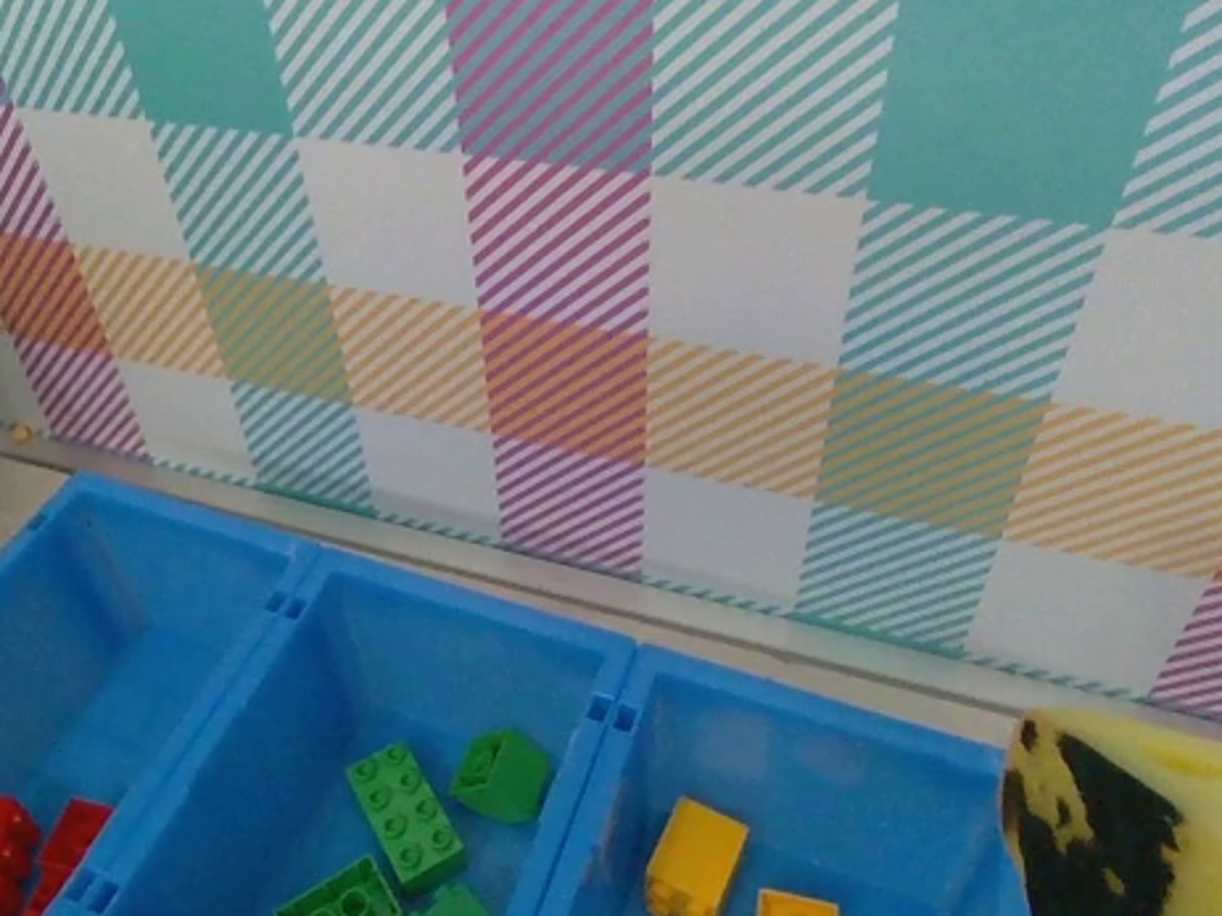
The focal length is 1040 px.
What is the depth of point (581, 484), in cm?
58.3
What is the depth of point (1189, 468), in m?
0.436
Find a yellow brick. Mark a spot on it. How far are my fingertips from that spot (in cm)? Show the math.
Where the fingertips would meet: pixel (489, 767), depth ≈ 9.3 cm
Yellow brick: pixel (700, 848), depth ≈ 44.6 cm
Forward = object depth - fingertip depth = 44.6 - 9.3 = 35.3 cm
Right of the fingertips ≈ 9.7 cm
Down from the fingertips ≈ 16.9 cm
Distance = √(forward² + right² + down²) = √(35.3² + 9.7² + 16.9²) = 40.3 cm
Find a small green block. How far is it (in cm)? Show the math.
Location: (418, 835)
Opposite edges: (376, 833), (440, 801)
Apparent size = √((440 - 376)² + (833 - 801)²) = 72 px
True size ≈ 3.2 cm
Depth = focal length × true size / apparent size = 1040 × 3.2 / 72 = 46.2 cm
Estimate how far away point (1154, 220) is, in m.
0.377
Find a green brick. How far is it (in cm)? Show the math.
Location: (500, 782)
Opposite edges: (487, 814), (523, 734)
Apparent size = √((523 - 487)² + (814 - 734)²) = 88 px
True size ≈ 4.0 cm
Depth = focal length × true size / apparent size = 1040 × 4.0 / 88 = 47.3 cm
